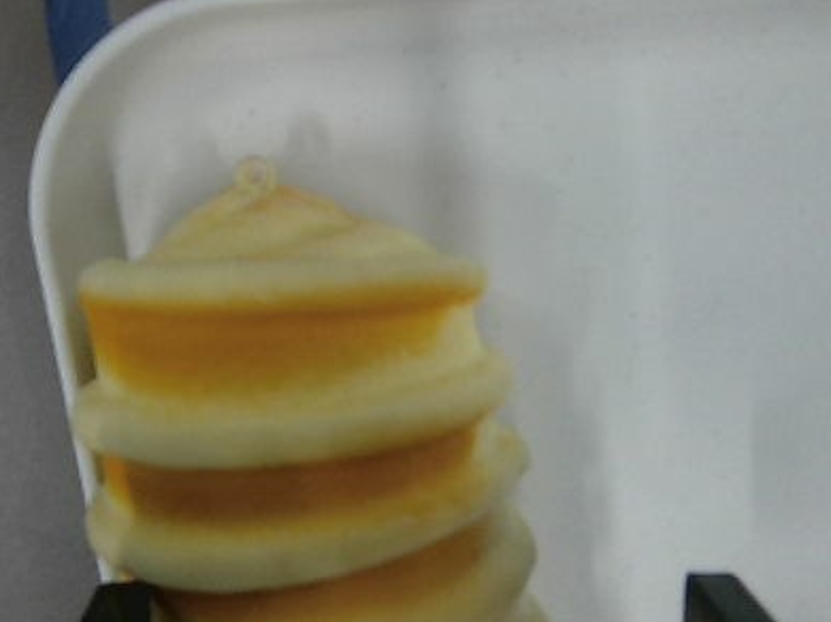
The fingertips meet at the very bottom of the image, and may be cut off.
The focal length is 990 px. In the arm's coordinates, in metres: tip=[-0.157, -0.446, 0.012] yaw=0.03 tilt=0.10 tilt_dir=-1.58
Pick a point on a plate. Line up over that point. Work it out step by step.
Plate: pixel (721, 152)
Spot straight below the gripper: (411, 610)
Error right in the picture ≈ 0.051 m
Error up in the picture ≈ 0.071 m
Picture right, in the arm's axes = (cos(yaw), sin(yaw)) = (cos(0.03), sin(0.03)) = (1.000, 0.030)
Picture up, in the arm's axes = (-sin(yaw), cos(yaw)) = (-0.030, 1.000)
Move = error right × picture right + error up × picture up = 0.051 × (1.000, 0.030) + 0.071 × (-0.030, 1.000) = (0.049, 0.073) m
Target = tip + move = (-0.157, -0.446) + (0.049, 0.073) = (-0.108, -0.373) m
Length of the move = √(0.049² + 0.073²) = 0.088 m
Already lined up (within 0.02 m)? 0.088 ≥ 0.02, so no
